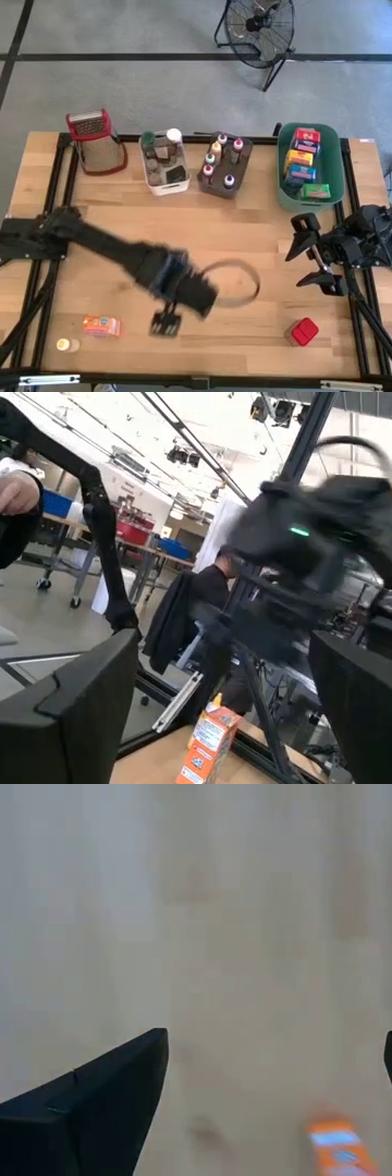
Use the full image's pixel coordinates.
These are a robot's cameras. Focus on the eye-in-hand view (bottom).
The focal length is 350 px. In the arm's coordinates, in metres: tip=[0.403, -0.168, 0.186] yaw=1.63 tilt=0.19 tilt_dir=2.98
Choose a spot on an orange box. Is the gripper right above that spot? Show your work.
Orange box: pixel (338, 1149)
Going straight down, the gripper lands at: (246, 969)
Error right in the picture ≈ 0.074 m
Error up in the picture ≈ -0.147 m
Picture right, in the arm's axes = (cos(yaw), sin(yaw)) = (cos(1.63), sin(1.63)) = (-0.059, 0.998)
Picture up, in the arm's axes = (-sin(yaw), cos(yaw)) = (-0.998, -0.059)
Move = error right × picture right + error up × picture up = 0.074 × (-0.059, 0.998) + (-0.147) × (-0.998, -0.059) = (0.142, 0.083) m
Target = tip + move = (0.403, -0.168) + (0.142, 0.083) = (0.545, -0.085) m
Distance to move = √(0.142² + 0.083²) = 0.164 m
Lined up (within 0.02 m)? 0.164 ≥ 0.02, so no
